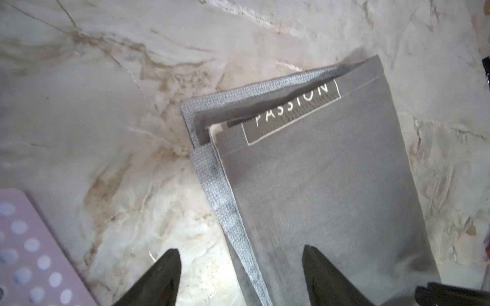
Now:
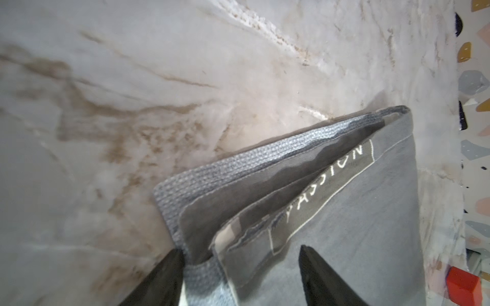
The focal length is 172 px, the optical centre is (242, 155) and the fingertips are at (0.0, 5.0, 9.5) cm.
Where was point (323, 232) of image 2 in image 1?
[291, 142]
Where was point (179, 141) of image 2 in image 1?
[194, 82]
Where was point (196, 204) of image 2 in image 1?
[202, 115]
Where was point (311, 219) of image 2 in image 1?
[279, 130]
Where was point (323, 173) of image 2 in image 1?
[289, 102]
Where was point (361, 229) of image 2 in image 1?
[331, 150]
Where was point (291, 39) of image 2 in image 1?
[266, 17]
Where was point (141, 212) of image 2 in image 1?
[175, 119]
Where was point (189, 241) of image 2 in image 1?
[198, 135]
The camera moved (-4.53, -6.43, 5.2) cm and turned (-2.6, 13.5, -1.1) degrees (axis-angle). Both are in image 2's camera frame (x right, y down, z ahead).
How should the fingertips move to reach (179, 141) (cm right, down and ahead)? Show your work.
Same point in image 1: (194, 82)
Lens distortion: small, but non-square pixels can throw off triangulation
Depth ≈ 8.8 cm
Right of the camera = (x - centre x) * depth / focal length = (179 - 242) * 8.8 / 172 = -3.2 cm
Down from the camera = (y - centre y) * depth / focal length = (141 - 155) * 8.8 / 172 = -0.7 cm
From the fingertips = (right, down, depth) - fingertips = (-3.2, -0.7, 8.8) - (0.0, 5.0, 9.5) = (-3.2, -5.7, -0.7) cm
Would the fingertips close on that exact spot? no
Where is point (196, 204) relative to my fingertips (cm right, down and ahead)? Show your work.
Same point in image 1: (202, 115)
Lens distortion: small
Without the rotation = (202, 115) rotated by (2.6, -13.5, 1.1) degrees = (156, 101)
Shift in y = 101 - 204 = -103 px
Pixels from centre = 101 - 155 = -54 px
Depth = (focal length * move down - pixels from centre * move ahead) / shift = (172 * (-6.43) - (-54) * 5.2) / (-103) = (-1105.96 - (-280.8)) / (-103) = -825.16 / (-103) = 8.0 cm
Right of the camera = (x - centre x) * depth / focal length = (196 - 242) * 8.0 / 172 = -2.1 cm
Down from the camera = (y - centre y) * depth / focal length = (204 - 155) * 8.0 / 172 = 2.3 cm
From the fingertips = (right, down, depth) - fingertips = (-2.1, 2.3, 8.0) - (0.0, 5.0, 9.5) = (-2.1, -2.7, -1.5) cm
Would the fingertips close on that exact spot? no
